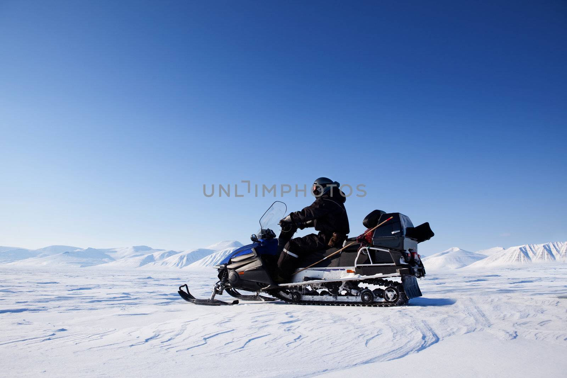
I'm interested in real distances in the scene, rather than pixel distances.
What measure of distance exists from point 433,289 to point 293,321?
7.52 meters

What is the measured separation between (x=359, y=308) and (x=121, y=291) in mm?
7407

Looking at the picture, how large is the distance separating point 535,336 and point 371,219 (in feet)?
8.59

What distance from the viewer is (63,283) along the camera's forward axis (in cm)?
1191

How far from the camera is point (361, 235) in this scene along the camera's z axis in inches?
199

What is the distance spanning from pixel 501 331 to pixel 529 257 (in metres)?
79.6

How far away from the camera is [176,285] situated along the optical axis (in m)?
12.8

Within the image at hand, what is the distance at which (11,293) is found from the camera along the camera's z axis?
26.5 ft

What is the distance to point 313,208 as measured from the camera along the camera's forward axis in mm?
5086

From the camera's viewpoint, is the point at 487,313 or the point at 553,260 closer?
the point at 487,313

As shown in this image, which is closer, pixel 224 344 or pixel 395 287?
pixel 224 344

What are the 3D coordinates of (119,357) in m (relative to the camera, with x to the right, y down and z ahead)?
(-1.09, 1.12, 2.16)

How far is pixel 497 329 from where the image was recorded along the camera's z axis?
288cm

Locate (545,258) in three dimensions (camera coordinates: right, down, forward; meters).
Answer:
(52.72, 13.92, 65.44)

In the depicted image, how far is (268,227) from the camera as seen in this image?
5.93 metres

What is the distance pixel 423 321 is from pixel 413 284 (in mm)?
1932

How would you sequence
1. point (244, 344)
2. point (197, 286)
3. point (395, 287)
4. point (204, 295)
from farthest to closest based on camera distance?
point (197, 286) > point (204, 295) > point (395, 287) > point (244, 344)

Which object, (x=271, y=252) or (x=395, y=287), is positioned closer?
(x=395, y=287)

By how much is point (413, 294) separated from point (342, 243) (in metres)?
1.28

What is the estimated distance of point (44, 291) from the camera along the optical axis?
8.73 meters

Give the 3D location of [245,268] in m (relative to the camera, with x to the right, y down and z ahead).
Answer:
(-0.66, 1.38, 5.63)

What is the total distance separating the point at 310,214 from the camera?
507 cm

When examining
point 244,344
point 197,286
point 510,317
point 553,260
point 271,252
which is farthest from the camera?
point 553,260
